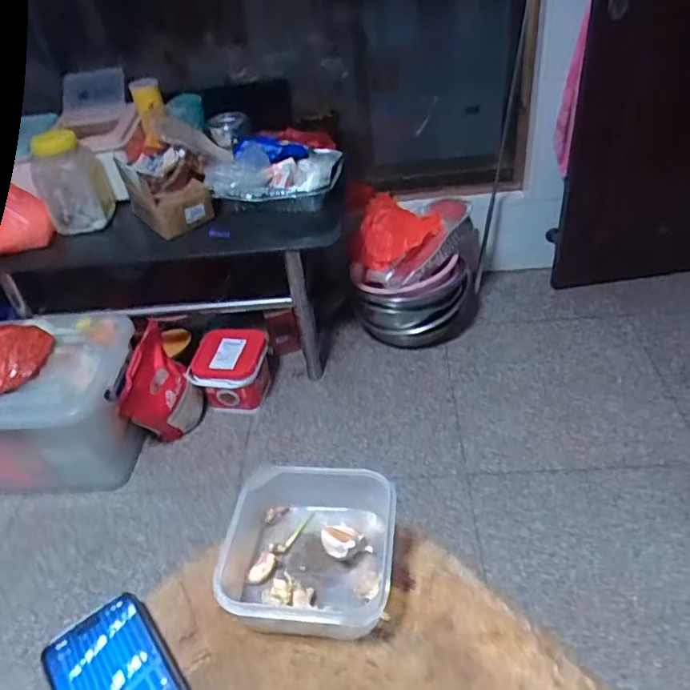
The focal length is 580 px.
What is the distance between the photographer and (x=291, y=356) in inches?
70.57

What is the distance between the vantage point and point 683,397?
153.1 cm

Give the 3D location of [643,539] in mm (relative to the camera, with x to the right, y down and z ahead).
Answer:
(650, 425, 1269)

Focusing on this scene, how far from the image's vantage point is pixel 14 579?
142.5 centimetres

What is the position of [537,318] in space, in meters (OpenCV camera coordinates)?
(0.587, -0.082, 1.777)

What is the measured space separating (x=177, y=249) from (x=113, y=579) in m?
0.840

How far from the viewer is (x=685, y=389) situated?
154.6 cm

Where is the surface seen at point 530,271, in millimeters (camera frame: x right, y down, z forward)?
(610, -241, 1918)

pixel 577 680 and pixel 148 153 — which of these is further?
pixel 148 153

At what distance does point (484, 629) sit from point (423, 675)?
0.195 feet

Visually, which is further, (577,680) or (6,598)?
(6,598)

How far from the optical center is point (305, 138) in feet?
5.756

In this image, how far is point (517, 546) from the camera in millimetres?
1346

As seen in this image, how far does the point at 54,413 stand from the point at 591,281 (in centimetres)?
158.6

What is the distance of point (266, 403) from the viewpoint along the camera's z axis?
66.84 inches

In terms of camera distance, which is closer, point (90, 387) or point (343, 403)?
point (90, 387)

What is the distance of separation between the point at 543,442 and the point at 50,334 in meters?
1.307

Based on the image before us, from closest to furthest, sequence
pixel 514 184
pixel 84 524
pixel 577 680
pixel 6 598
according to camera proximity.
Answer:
pixel 577 680, pixel 6 598, pixel 84 524, pixel 514 184

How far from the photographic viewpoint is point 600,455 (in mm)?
1434

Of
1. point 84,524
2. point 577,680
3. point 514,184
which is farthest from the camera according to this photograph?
point 514,184

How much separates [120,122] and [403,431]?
1186 mm

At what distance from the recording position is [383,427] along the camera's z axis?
1.643m

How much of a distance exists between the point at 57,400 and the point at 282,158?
33.05 inches
